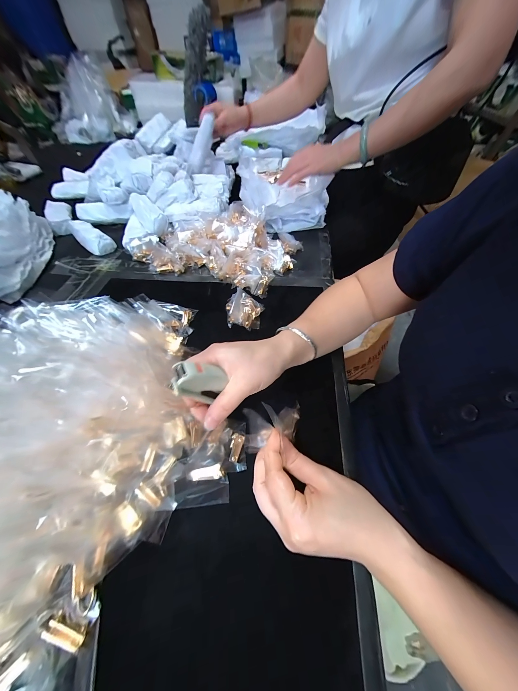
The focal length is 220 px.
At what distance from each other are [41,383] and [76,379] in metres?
0.039

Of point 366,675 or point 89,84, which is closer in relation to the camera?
point 366,675

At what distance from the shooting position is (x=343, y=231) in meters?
0.654

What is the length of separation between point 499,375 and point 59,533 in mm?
383

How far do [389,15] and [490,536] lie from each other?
2.490ft

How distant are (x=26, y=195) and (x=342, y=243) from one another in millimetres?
1053

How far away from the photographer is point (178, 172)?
0.546m

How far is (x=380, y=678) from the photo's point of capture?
172 mm

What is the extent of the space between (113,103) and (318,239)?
136.1 centimetres

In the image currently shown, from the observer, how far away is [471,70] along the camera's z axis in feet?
1.130

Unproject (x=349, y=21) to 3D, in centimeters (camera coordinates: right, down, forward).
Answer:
(19.0, -67.5, 46.2)

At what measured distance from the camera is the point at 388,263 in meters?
0.283

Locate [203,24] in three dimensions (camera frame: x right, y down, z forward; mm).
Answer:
(-216, -1247, 859)

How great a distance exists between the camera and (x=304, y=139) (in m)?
0.795

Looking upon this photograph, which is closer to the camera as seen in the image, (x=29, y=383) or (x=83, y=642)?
(x=83, y=642)

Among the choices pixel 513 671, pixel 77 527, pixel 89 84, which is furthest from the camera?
pixel 89 84

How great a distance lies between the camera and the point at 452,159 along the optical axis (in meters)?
0.491

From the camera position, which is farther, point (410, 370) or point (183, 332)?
point (183, 332)

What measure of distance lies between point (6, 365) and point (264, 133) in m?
0.975

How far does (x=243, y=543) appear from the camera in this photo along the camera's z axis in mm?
237

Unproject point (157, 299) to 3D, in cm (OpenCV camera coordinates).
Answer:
(-18.8, -8.5, 41.1)

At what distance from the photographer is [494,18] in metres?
0.314

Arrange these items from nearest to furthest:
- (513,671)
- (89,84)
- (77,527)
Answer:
(513,671)
(77,527)
(89,84)
